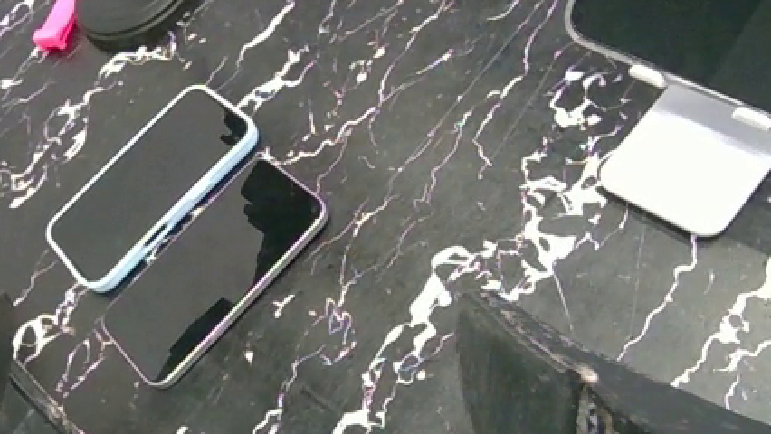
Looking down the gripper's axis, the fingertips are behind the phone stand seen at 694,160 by 8 in.
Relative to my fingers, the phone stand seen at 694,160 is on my right.
